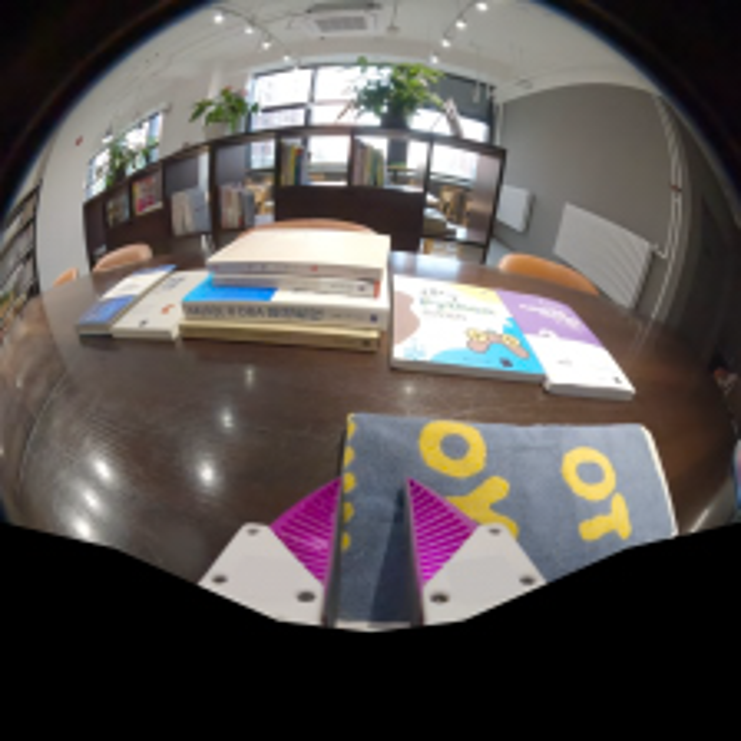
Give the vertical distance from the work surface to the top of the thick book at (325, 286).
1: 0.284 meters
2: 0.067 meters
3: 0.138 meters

2

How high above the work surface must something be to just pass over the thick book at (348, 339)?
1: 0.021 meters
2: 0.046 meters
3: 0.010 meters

1

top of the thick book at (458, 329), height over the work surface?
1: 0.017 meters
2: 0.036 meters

1

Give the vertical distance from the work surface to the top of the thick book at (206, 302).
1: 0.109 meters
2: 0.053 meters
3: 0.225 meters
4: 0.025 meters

2

